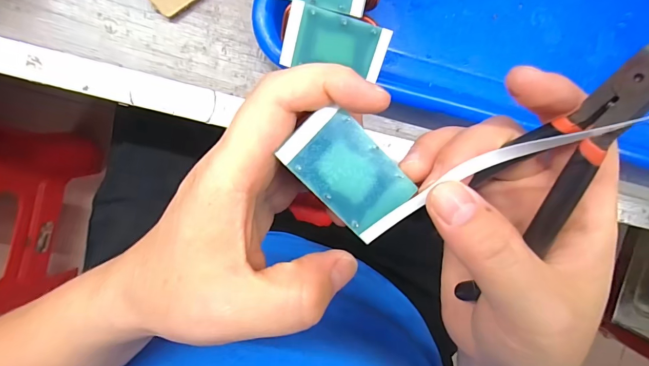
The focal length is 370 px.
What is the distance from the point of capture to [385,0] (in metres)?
0.225

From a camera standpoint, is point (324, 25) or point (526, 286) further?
point (324, 25)

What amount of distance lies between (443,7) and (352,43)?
91 mm

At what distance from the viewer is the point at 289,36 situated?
17.5 centimetres

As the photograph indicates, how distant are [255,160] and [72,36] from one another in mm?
176

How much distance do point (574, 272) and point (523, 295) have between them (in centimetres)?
2.7

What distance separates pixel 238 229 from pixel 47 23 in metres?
0.195

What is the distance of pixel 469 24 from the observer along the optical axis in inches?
9.03

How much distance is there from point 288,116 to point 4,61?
19.5 centimetres

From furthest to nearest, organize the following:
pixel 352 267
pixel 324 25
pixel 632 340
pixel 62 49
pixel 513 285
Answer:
pixel 632 340 → pixel 62 49 → pixel 324 25 → pixel 352 267 → pixel 513 285

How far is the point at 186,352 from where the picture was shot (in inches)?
9.19

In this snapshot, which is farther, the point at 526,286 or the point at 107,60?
the point at 107,60

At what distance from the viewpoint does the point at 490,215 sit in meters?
0.118

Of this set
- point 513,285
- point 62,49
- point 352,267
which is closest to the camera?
point 513,285

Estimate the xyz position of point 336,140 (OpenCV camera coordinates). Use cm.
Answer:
(0.5, -1.5, 13.5)

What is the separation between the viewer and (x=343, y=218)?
5.51 inches

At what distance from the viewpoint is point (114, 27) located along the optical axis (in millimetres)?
225

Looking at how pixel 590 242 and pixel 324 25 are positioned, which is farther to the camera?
pixel 324 25

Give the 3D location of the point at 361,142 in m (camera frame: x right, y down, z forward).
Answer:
(0.014, -0.015, 0.137)

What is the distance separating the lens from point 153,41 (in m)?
0.227

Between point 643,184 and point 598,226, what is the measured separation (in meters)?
0.179

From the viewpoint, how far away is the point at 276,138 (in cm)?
13.0

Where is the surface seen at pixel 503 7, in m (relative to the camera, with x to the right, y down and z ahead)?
(0.116, -0.113, 0.228)
